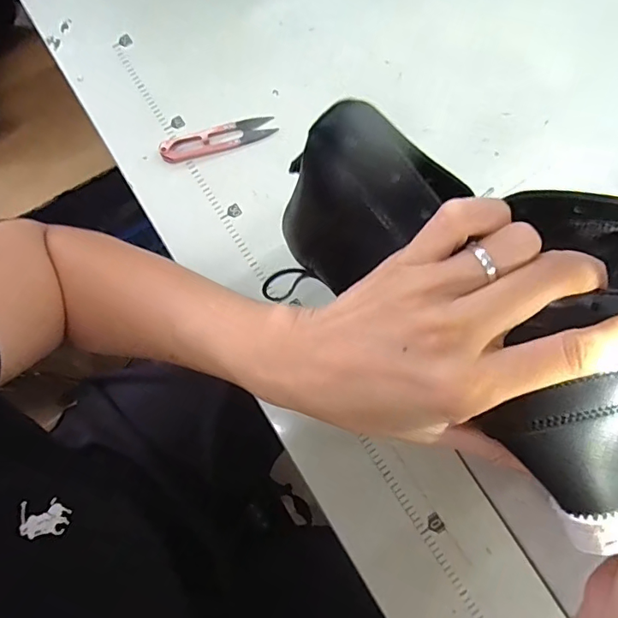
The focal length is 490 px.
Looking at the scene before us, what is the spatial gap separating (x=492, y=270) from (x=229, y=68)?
356 millimetres

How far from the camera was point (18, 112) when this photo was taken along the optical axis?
0.59 m

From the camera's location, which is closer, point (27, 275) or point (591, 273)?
point (591, 273)

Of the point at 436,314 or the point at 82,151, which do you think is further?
the point at 82,151

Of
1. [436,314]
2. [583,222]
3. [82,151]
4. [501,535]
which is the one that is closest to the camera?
[436,314]

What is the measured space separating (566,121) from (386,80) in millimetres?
165

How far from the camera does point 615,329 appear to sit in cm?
19.8

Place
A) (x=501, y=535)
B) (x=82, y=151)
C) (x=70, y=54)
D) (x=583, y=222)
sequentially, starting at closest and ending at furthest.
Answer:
1. (x=583, y=222)
2. (x=501, y=535)
3. (x=70, y=54)
4. (x=82, y=151)

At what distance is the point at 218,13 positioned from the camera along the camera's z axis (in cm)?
46.4

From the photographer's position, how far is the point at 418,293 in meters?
0.20

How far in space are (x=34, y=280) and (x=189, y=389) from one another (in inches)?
8.94

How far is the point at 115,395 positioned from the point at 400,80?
43.4 cm

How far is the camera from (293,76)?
44.5 centimetres

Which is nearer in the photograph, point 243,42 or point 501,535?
point 501,535

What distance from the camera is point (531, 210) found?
28.0 cm

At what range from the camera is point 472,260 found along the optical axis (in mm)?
202

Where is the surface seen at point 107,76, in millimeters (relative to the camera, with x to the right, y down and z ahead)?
(-182, -210, 443)

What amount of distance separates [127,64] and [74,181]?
202mm

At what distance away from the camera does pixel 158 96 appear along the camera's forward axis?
1.462 ft

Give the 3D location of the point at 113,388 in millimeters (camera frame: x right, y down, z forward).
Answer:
(-220, 89, 553)

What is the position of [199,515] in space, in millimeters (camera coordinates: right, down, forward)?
(-111, 209, 497)

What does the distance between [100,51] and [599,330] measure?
465mm

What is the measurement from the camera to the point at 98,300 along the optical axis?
0.954 ft
